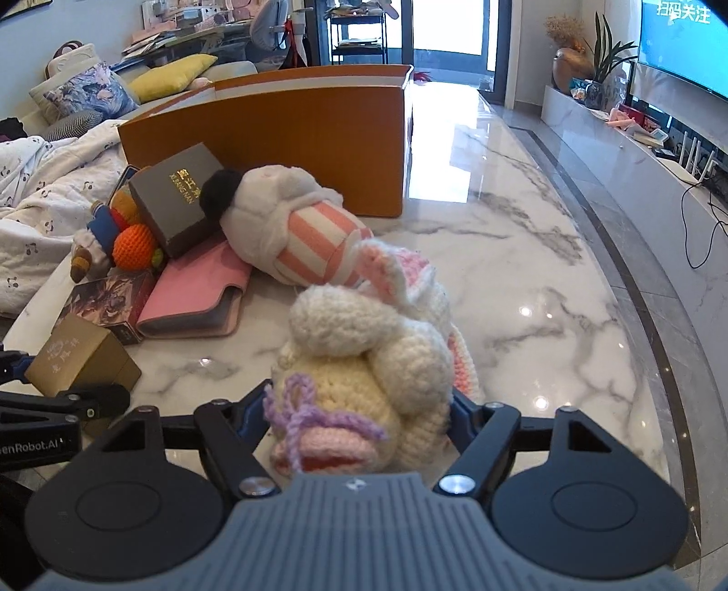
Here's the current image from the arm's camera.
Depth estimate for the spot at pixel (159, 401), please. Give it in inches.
Estimated at 6.0 inches.

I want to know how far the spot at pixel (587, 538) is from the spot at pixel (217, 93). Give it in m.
About 0.538 metres, straight-line.

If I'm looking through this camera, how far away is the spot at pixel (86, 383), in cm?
Roughly 12.8 centimetres from the viewpoint.

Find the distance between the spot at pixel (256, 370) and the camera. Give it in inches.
Estimated at 6.7 inches.

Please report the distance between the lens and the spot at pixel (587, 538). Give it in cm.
Depth: 3.7 centimetres.

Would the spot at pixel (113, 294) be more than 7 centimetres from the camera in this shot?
Yes

